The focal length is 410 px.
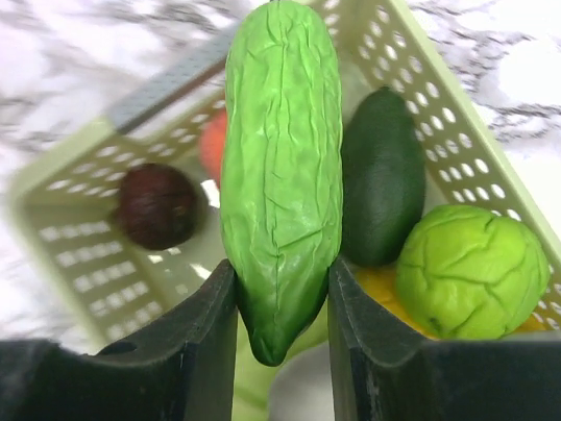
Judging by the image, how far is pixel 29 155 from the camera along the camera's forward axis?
283mm

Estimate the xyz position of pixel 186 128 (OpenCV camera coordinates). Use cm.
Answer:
(-5.3, -4.6, 23.5)

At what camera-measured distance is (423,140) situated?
23.7 centimetres

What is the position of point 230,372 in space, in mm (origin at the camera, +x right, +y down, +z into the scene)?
(-14, 47, 118)

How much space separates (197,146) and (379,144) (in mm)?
120

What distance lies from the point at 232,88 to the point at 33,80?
0.207 m

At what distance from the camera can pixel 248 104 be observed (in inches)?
5.37

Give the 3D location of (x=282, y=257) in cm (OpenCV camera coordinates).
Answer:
(0.1, 1.4, 12.4)

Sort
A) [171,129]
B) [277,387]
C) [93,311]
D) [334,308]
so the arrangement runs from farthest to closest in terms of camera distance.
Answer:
1. [171,129]
2. [93,311]
3. [277,387]
4. [334,308]

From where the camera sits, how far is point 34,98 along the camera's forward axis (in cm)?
28.3

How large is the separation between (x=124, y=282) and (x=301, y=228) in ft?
0.507

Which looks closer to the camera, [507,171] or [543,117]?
[507,171]

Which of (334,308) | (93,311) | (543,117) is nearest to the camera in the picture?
(334,308)

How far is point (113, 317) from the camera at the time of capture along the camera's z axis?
21.2 centimetres

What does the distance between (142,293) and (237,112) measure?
0.155 metres

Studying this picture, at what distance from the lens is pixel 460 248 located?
6.91 inches

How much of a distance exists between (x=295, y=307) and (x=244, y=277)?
0.018 metres

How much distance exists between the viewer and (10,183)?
19.6cm

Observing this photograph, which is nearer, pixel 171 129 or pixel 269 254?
pixel 269 254

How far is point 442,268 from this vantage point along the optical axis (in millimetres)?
175

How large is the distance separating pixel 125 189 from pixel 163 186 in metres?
0.022

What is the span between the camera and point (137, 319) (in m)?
0.229

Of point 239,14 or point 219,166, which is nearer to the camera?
point 219,166
